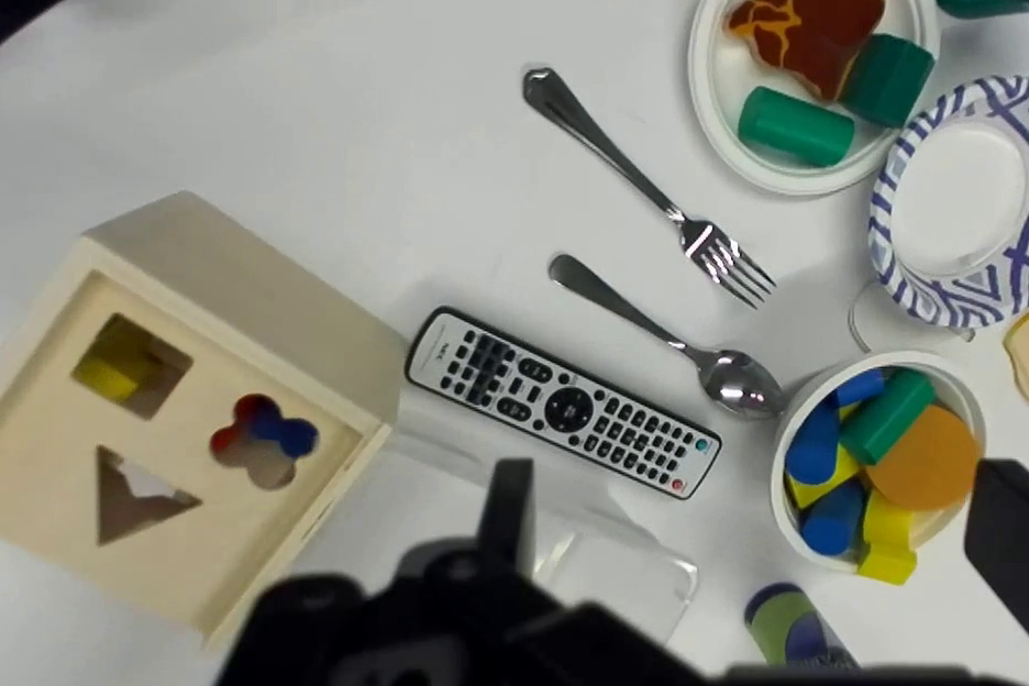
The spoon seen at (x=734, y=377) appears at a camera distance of 51.2 cm.
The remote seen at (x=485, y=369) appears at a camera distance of 46.6 cm.
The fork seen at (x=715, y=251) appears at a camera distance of 48.8 cm.
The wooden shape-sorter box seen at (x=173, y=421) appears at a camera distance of 33.9 cm.
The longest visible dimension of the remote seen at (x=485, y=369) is 20.4 cm.
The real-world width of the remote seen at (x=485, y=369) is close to 4.9 cm.
